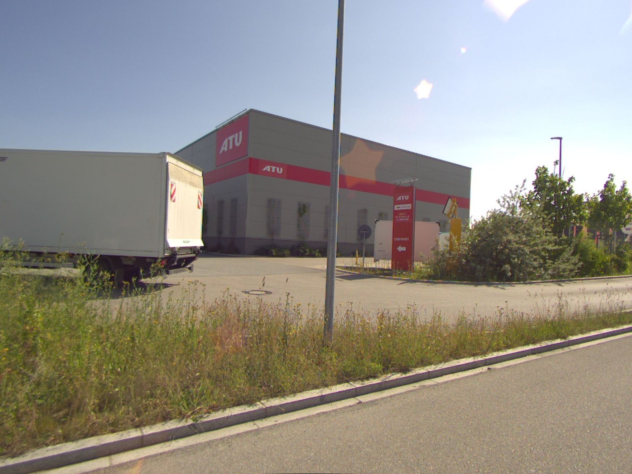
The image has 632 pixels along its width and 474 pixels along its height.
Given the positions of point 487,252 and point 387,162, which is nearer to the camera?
point 487,252

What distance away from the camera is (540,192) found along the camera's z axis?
16.6 m

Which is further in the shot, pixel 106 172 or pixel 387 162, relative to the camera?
pixel 387 162

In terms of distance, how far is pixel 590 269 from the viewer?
64.4 feet

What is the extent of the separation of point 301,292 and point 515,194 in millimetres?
11065

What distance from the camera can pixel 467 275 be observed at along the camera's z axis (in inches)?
580

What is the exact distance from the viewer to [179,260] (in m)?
10.0

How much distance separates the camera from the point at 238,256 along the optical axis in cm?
2263

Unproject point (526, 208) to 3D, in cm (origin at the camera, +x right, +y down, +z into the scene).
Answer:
(898, -118, 1666)

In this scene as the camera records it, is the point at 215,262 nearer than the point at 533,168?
Yes

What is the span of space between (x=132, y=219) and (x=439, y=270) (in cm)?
1104

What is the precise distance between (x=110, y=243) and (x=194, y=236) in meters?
2.10

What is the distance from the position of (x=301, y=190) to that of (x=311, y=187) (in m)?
0.87

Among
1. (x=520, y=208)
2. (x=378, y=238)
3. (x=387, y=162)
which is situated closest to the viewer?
(x=520, y=208)

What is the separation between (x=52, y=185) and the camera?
9107 millimetres

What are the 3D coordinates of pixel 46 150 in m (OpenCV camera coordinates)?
(-6.30, -1.95, 9.07)

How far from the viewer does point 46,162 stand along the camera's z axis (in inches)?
358

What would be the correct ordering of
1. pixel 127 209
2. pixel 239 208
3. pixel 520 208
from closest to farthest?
pixel 127 209 → pixel 520 208 → pixel 239 208

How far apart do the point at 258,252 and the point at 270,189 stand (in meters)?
4.31

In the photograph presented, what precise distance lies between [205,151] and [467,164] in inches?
1022

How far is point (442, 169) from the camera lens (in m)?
37.6

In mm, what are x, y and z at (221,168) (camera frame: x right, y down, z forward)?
(-7055, -4880, 28863)

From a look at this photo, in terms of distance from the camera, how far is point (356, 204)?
31151mm
